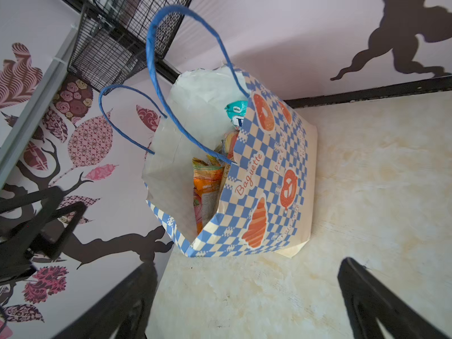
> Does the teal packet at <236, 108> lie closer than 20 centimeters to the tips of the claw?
Nope
